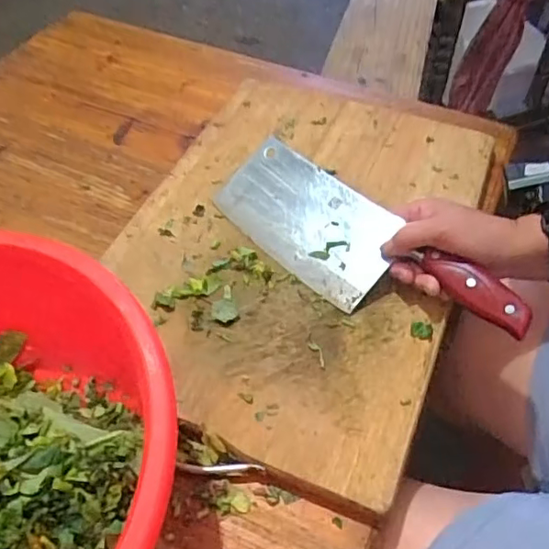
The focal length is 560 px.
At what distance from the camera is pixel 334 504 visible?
39.3 centimetres

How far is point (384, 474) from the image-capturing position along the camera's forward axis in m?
0.393

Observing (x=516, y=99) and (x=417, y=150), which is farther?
(x=516, y=99)

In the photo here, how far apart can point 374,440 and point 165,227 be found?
0.278 metres

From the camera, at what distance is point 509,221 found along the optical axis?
0.447 m

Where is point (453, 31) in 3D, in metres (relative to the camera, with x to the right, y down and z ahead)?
(0.297, -0.405, 0.937)

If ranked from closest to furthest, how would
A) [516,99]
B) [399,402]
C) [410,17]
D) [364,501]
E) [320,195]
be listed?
1. [364,501]
2. [399,402]
3. [320,195]
4. [410,17]
5. [516,99]

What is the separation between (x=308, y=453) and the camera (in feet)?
1.325

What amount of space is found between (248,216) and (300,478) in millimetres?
249

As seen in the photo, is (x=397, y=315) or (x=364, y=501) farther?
(x=397, y=315)

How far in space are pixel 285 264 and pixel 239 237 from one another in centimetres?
5.8

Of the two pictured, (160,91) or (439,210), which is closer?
(439,210)

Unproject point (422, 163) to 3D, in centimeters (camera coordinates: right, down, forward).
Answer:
(15.5, -11.6, 59.0)

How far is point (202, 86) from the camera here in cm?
71.3

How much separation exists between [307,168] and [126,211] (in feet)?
0.636

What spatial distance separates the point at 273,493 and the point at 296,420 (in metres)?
0.054

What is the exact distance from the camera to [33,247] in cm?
38.9

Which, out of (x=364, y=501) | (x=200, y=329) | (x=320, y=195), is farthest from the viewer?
(x=320, y=195)

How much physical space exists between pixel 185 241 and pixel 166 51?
36.0cm

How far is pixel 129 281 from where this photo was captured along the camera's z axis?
0.503 metres

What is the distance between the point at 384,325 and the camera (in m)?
0.470

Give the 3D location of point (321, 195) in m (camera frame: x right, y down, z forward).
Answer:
(0.043, -0.073, 0.518)

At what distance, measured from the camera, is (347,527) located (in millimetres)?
391
